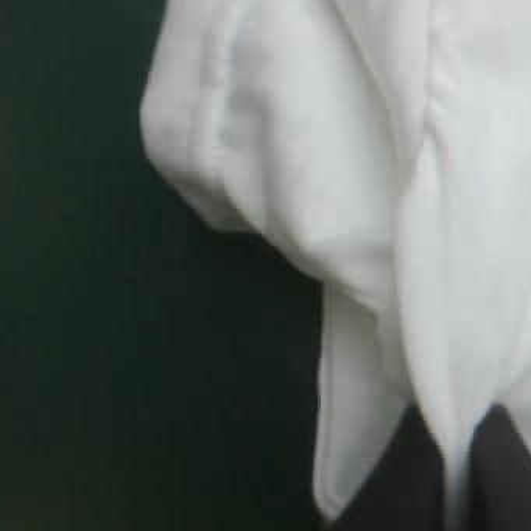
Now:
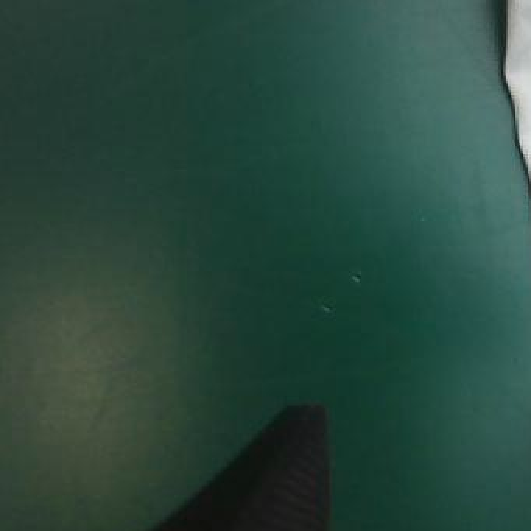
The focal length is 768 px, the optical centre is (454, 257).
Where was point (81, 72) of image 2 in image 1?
out of view
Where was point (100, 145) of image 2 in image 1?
out of view
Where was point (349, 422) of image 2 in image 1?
out of view
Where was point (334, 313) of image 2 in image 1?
out of view
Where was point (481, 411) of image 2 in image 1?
out of view
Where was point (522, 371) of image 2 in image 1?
out of view
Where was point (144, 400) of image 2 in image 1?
out of view
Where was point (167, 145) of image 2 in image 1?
out of view
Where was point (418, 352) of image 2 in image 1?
out of view
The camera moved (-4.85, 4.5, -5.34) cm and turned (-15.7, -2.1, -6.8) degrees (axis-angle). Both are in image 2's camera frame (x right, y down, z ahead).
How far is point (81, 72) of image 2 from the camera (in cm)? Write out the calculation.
In image 1: out of view, so can't triangulate
Depth by eye ≈ 23.8 cm
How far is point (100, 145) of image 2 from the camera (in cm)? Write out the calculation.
In image 1: out of view, so can't triangulate
Depth by eye ≈ 24.0 cm
